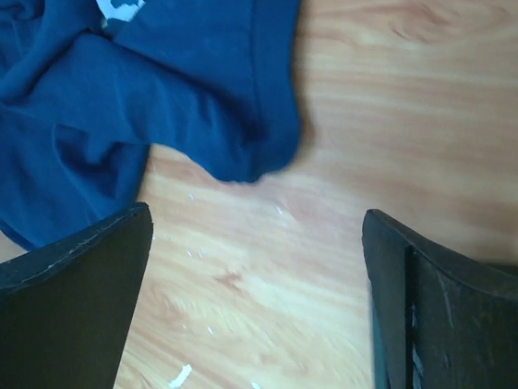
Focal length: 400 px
the blue garment at (x=69, y=95) horizontal side vs hand ... left
forward gap from the fingertips along the gripper's pointing direction to the blue garment at (x=69, y=95) ... 5 inches
